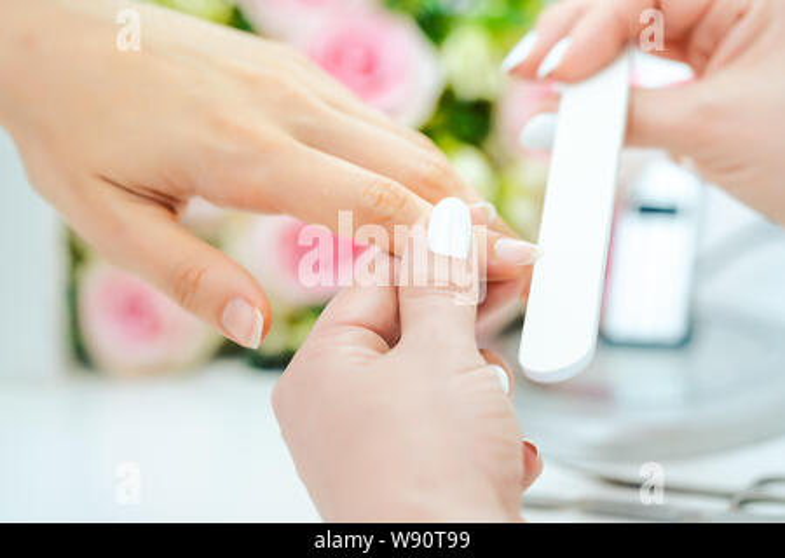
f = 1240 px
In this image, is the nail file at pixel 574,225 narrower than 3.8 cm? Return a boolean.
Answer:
True
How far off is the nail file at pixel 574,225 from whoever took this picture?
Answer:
Around 33.3 cm
